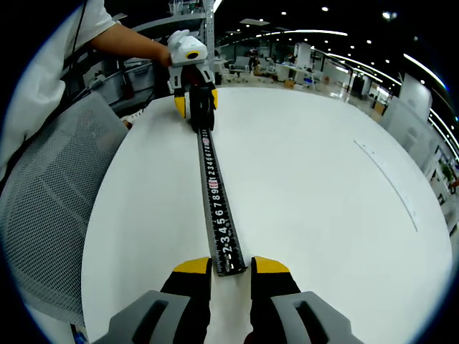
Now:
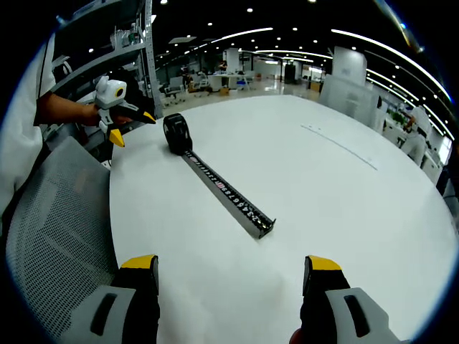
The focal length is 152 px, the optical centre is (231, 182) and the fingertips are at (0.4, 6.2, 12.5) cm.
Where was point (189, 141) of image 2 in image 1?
[211, 119]
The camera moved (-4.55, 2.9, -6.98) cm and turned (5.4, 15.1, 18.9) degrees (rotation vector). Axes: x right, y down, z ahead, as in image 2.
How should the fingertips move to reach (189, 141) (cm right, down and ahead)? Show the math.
Match in image 1: (211, 119)
Lens distortion: small
Corrected for the turn = (211, 119) rotated by (-5.4, -15.1, -18.9) degrees = (151, 147)
Disparity in x = 151 - 189 = -38 px
Pixels from centre = 151 - 231 = -80 px
Depth = (focal length × move right - pixels from centre × move ahead) / disparity = (152 × (-4.55) - (-80) × (-6.98)) / (-38) = (-691.6 - 558.4) / (-38) = -1250 / (-38) = 32.9 cm
Right of the camera ≈ -9.5 cm
Down from the camera ≈ -9.3 cm
Offset = (right, down, depth) - fingertips = (-9.5, -9.3, 32.9) - (0.4, 6.2, 12.5) = (-9.9, -15.5, 20.4) cm
Between the fingers? no
